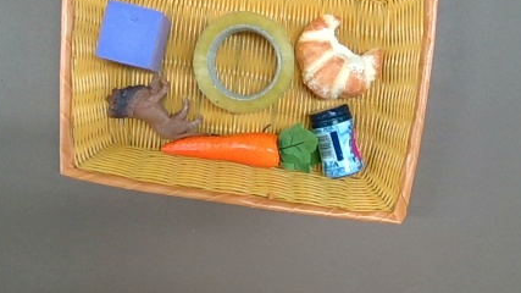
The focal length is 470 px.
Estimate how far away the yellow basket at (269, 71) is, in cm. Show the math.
Real size ~ 39.3 cm
Edges: (61, 44), (428, 93)
Apparent size = sqrt((428 - 61)**2 + (93 - 44)**2) = 370 px
Distance from the camera = focal length * real size / apparent size = 470 * 39.3 / 370 = 49.9 cm
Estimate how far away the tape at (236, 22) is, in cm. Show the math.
Real size ~ 11.5 cm
Edges: (243, 11), (243, 112)
Apparent size = 112 - 11 = 101 px
Distance from the camera = focal length * real size / apparent size = 470 * 11.5 / 101 = 53.5 cm
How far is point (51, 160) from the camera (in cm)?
58.1
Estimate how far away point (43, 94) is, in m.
0.57
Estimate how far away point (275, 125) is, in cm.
57.2
